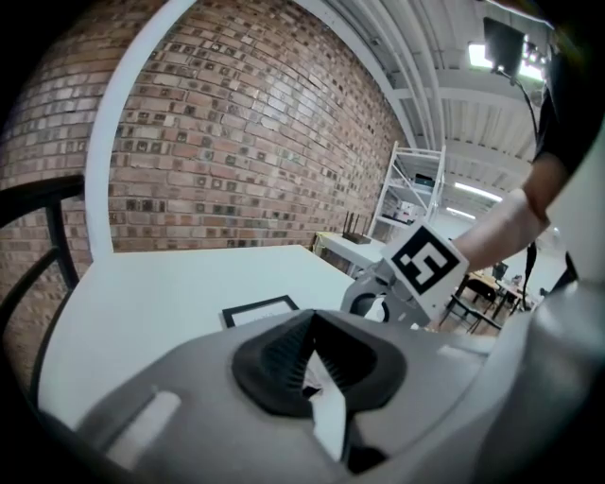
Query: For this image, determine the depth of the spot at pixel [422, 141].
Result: 271.9 cm
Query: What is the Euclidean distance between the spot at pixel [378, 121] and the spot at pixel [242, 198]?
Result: 189.8 cm
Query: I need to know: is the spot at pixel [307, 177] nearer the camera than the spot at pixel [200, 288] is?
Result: no
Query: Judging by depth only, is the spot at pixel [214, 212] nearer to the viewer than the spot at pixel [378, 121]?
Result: yes
